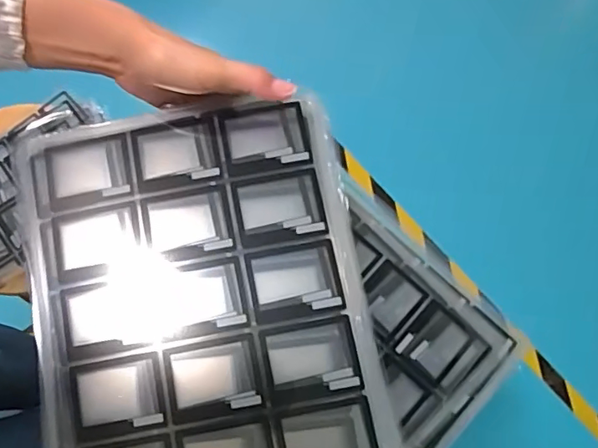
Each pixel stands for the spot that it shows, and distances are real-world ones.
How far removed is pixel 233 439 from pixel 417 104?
81.50 inches

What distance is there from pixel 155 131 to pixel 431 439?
333 mm

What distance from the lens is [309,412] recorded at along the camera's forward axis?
0.329 m

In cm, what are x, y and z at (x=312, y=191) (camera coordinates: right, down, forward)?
(0.9, -2.2, 37.6)

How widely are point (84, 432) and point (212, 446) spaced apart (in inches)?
3.31

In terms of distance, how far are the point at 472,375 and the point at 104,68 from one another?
1.249ft

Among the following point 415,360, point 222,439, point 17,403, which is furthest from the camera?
point 17,403

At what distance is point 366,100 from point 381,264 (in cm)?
179.4

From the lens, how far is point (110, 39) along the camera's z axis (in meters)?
0.335

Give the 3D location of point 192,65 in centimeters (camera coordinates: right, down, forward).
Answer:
(-7.0, -10.3, 34.3)

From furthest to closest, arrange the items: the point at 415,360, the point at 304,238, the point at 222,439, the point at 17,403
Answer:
1. the point at 17,403
2. the point at 415,360
3. the point at 304,238
4. the point at 222,439

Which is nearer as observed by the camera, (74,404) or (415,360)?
(74,404)

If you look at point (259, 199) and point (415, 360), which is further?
point (415, 360)

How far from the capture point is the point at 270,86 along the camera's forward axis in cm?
34.7

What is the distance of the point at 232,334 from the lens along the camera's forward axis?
1.108 feet

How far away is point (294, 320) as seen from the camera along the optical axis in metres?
0.343

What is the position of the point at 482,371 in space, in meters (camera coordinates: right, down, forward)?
(0.156, 0.128, 0.457)

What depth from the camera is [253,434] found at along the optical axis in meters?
0.325

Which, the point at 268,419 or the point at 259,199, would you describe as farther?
the point at 259,199

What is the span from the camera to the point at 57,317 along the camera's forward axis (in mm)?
342

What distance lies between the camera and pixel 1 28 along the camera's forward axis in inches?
12.19

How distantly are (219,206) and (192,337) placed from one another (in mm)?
93

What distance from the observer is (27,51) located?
333 millimetres
